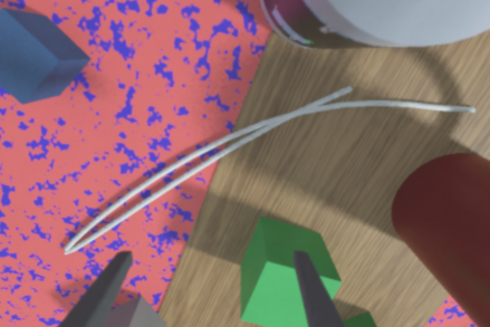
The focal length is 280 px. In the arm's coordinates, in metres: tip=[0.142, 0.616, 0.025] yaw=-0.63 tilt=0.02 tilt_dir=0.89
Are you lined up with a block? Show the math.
Block: at (28, 55)
Spot straight below the gripper: (224, 169)
Offset right in the picture ≈ -0.093 m
Offset up in the picture ≈ 0.073 m
Picture right, in the arm's axes = (cos(yaw), sin(yaw)) = (cos(-0.63), sin(-0.63)) = (0.808, -0.589)
Picture up, in the arm's axes = (-sin(yaw), cos(yaw)) = (0.589, 0.808)
Move = offset right * picture right + offset up * picture up = -0.093 * (0.808, -0.589) + 0.073 * (0.589, 0.808) = (-0.032, 0.114) m
Goal = tip + move = (0.142, 0.616) + (-0.032, 0.114) = (0.110, 0.730) m
Length of the move = sqrt((-0.032)^2 + 0.114^2) = 0.118 m
Lined up (within 0.02 m)? 0.118 >= 0.02, so no
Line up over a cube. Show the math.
Cube: at (278, 278)
Spot straight below the gripper: (224, 169)
Offset right in the picture ≈ 0.033 m
Offset up in the picture ≈ -0.049 m
Picture right, in the arm's axes = (cos(yaw), sin(yaw)) = (cos(-0.63), sin(-0.63)) = (0.808, -0.589)
Picture up, in the arm's axes = (-sin(yaw), cos(yaw)) = (0.589, 0.808)
Move = offset right * picture right + offset up * picture up = 0.033 * (0.808, -0.589) + (-0.049) * (0.589, 0.808) = (-0.002, -0.059) m
Goal = tip + move = (0.142, 0.616) + (-0.002, -0.059) = (0.140, 0.557) m
Length of the move = sqrt((-0.002)^2 + (-0.059)^2) = 0.059 m
Lined up to begin with (within 0.02 m)? 0.059 >= 0.02, so no
